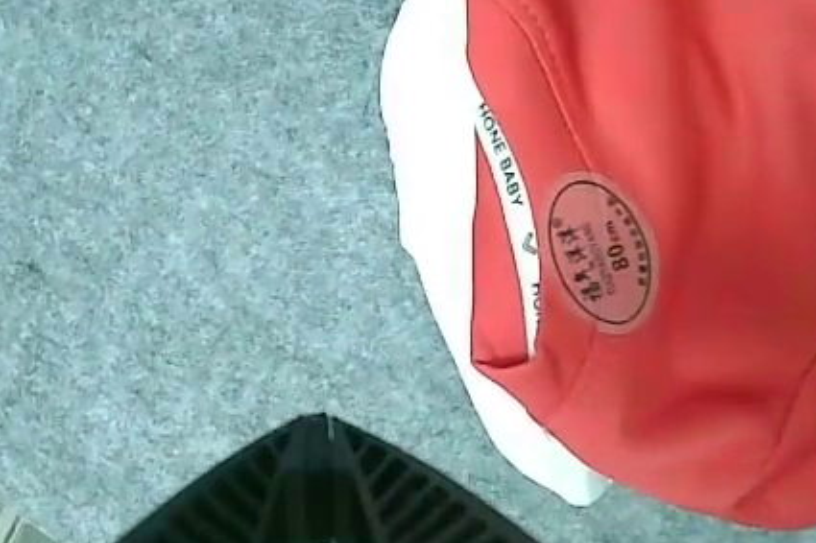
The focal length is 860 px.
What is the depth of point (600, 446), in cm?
19.8
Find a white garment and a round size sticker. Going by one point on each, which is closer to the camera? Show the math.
White garment: pixel (429, 93), depth ≈ 23.3 cm
Round size sticker: pixel (603, 250), depth ≈ 19.4 cm
Compare the depths: 19.4 < 23.3
Closer to the camera: round size sticker
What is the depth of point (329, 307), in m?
0.269
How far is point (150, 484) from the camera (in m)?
0.287
